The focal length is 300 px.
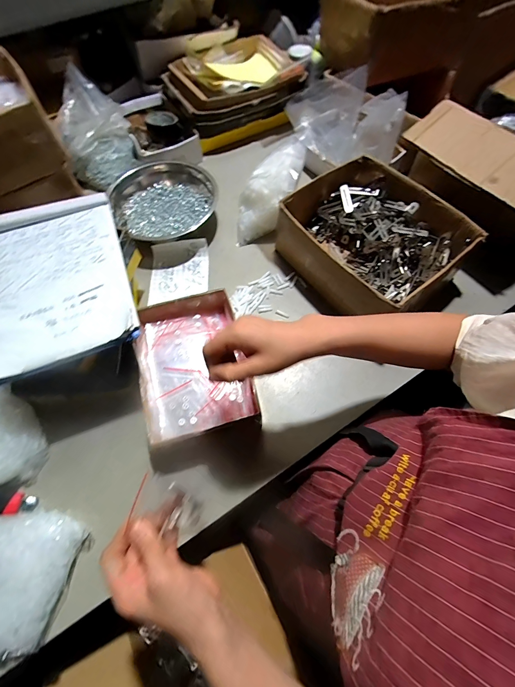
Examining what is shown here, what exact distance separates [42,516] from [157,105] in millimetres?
994

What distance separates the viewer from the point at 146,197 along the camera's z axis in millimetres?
728

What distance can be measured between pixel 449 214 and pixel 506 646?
0.630m

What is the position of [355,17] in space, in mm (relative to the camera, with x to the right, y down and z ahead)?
(216, -720, 664)

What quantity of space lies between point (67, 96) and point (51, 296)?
23.67 inches

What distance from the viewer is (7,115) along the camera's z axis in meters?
0.520

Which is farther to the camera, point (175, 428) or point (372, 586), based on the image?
point (175, 428)

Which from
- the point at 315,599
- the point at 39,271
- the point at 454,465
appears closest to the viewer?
the point at 454,465

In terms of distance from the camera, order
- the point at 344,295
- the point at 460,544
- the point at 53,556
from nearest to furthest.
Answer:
the point at 460,544 < the point at 53,556 < the point at 344,295

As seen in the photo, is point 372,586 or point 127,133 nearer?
point 372,586

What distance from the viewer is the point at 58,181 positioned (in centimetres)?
64.8

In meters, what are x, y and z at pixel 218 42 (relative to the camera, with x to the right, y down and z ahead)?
(-0.105, -0.815, 0.814)

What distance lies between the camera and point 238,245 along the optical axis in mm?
699

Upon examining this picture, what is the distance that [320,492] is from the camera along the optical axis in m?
0.378

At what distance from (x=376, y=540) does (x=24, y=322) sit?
515 millimetres

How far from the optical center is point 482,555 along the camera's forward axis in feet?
0.601

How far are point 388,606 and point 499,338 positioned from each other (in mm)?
256

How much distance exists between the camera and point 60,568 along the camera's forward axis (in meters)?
0.412

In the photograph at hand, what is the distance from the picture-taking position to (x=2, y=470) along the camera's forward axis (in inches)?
17.82

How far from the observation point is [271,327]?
33.9 cm

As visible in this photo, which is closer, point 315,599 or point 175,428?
point 315,599

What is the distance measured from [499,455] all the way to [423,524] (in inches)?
2.87

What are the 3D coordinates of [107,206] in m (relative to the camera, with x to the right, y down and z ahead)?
(-0.266, -0.242, 0.532)
